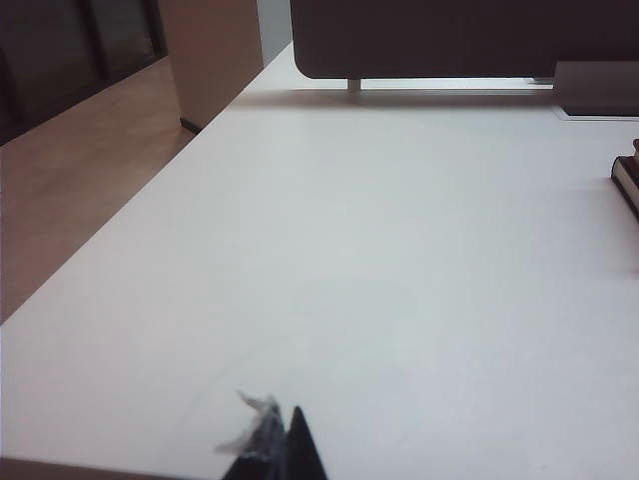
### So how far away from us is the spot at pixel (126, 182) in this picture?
About 2339 millimetres.

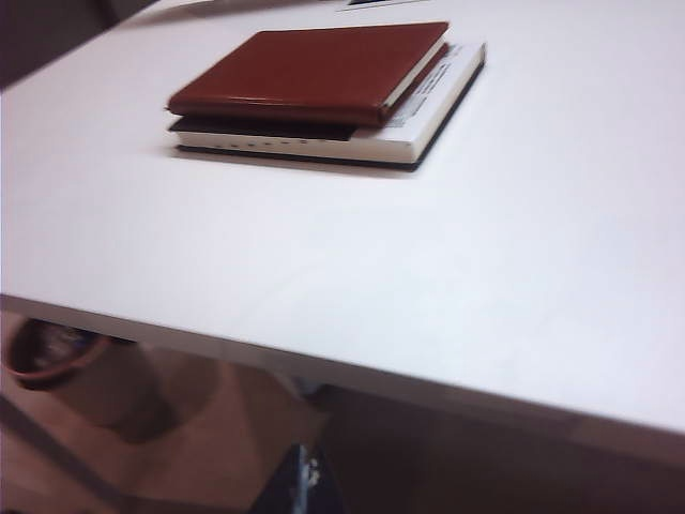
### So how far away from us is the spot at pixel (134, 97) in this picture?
About 591 millimetres.

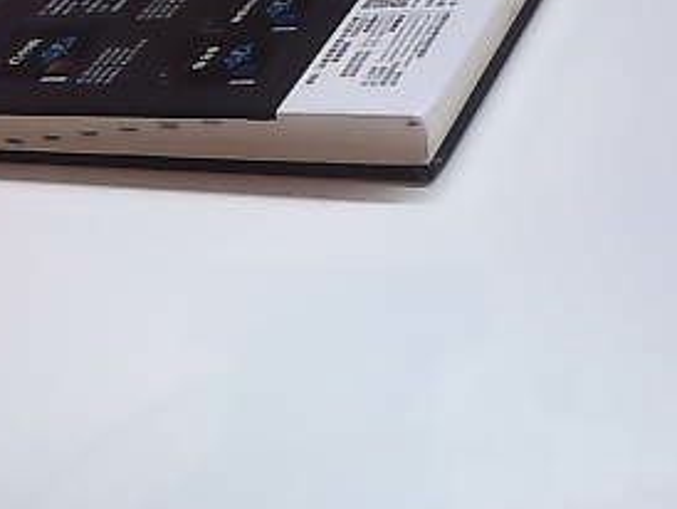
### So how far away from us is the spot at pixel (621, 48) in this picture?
About 401 millimetres.

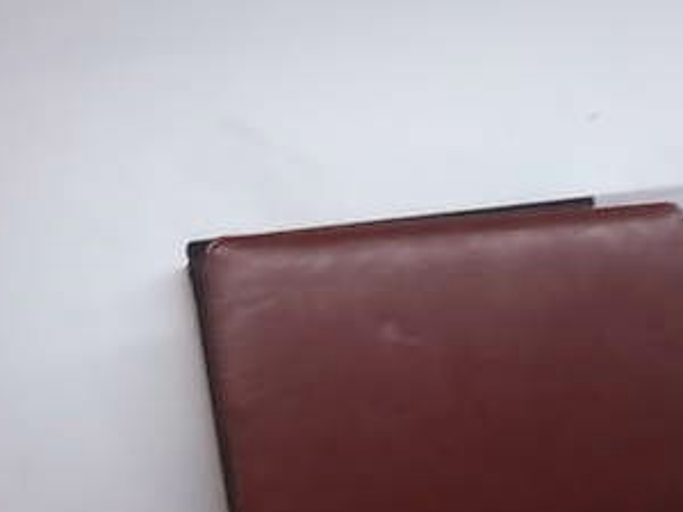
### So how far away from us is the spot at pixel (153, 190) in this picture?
About 484 millimetres.

